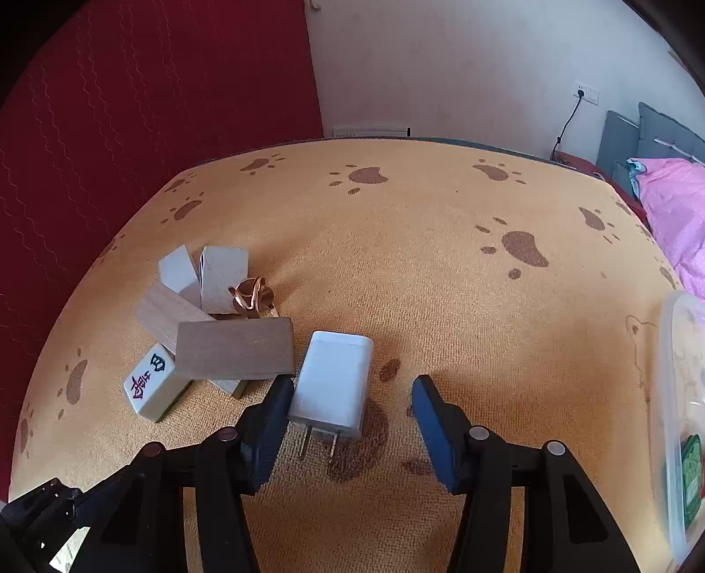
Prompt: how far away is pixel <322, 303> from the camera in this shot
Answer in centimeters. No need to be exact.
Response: Pixel <322, 303> sits about 16 cm away.

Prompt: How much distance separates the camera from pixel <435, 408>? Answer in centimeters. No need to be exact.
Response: 8 cm.

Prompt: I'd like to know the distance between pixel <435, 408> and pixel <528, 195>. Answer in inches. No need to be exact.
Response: 10 in or so.

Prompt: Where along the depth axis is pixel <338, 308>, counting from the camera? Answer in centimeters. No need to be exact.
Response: Depth: 16 cm.

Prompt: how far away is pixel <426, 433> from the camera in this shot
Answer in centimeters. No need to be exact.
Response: 9 cm.

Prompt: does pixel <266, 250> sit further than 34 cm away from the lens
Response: nope

